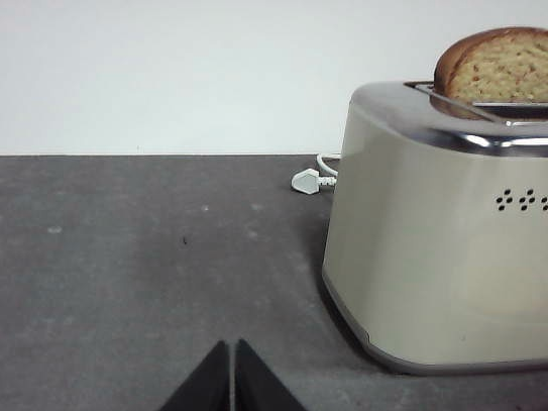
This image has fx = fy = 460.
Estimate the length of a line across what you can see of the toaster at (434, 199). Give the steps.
Physical span ≈ 18.6 cm
Edges: (434, 97), (434, 371)
Apparent span = 371 - 97 = 274 px
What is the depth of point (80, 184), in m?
0.631
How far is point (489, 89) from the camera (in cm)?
32.8
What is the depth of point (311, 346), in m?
0.364
